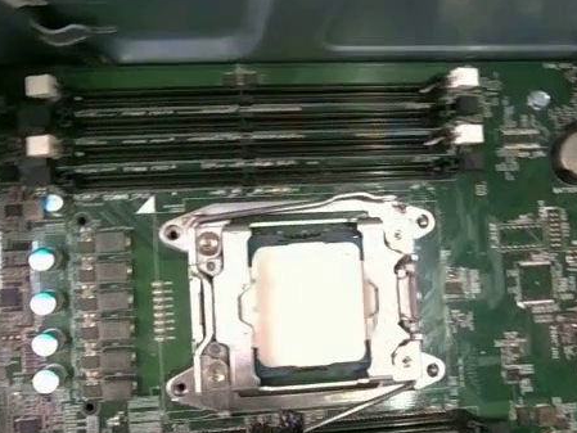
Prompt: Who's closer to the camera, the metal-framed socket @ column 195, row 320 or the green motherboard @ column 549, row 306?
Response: the metal-framed socket

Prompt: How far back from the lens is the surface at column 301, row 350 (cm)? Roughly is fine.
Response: 18cm

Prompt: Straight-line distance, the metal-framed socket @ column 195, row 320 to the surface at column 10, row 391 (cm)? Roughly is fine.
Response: 7cm

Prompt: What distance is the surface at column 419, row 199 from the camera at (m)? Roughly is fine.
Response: 0.20m

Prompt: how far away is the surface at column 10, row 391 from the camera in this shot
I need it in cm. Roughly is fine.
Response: 17cm

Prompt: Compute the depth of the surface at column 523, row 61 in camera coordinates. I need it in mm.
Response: 220mm

